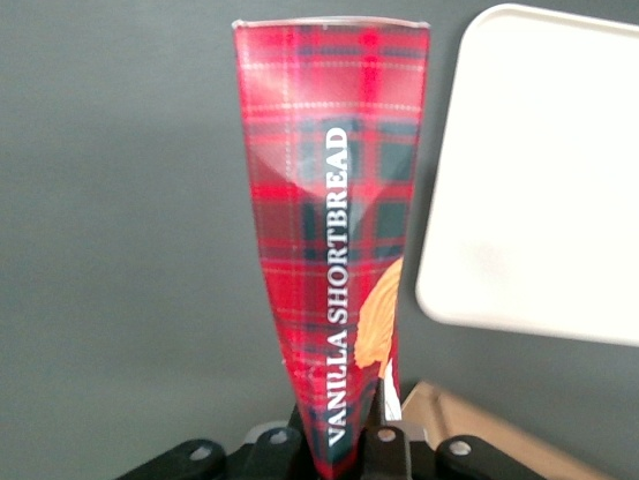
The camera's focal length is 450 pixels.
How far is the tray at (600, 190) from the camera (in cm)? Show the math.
Real size ≈ 27.5 cm
Edges: (575, 337), (612, 22)
Apparent size = √((612 − 575)² + (337 − 22)²) = 317 px
Distance from the camera = focal length × real size ÷ apparent size = 450 × 27.5 ÷ 317 = 39.0 cm
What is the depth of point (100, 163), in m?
0.371
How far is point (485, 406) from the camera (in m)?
0.453
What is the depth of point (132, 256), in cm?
39.5
